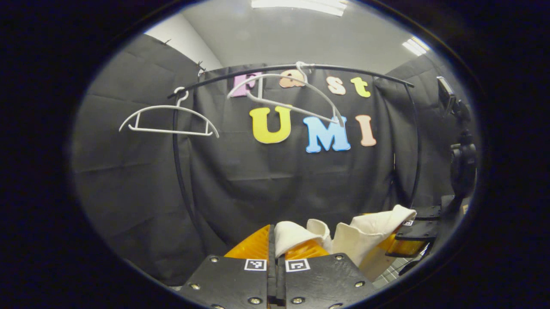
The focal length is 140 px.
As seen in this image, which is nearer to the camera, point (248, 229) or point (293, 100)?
point (248, 229)

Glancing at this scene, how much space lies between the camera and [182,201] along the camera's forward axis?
0.741 meters

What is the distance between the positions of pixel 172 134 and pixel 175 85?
49.6 centimetres

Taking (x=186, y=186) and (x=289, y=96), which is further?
(x=289, y=96)

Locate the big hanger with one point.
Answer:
(285, 101)

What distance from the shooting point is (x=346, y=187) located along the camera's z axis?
86.6 centimetres

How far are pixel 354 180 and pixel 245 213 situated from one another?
2.716ft

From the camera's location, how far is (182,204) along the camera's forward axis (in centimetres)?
73.4

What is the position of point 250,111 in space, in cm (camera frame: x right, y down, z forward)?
(-18.2, -38.4, 96.7)

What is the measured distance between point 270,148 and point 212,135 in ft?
1.484

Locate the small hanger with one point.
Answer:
[168, 120]

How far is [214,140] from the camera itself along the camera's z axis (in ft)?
3.046

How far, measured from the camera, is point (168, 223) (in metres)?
0.566

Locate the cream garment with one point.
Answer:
(365, 234)

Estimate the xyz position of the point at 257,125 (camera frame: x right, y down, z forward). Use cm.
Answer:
(-12.6, -25.6, 95.6)

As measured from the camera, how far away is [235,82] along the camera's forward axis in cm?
104.4

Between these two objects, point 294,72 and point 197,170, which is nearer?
point 197,170

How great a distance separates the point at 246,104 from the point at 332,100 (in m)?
0.694

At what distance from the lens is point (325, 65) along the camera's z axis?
32.9 cm

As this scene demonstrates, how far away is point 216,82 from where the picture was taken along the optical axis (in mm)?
1022

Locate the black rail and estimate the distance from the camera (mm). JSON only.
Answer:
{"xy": [343, 68], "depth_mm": 325}
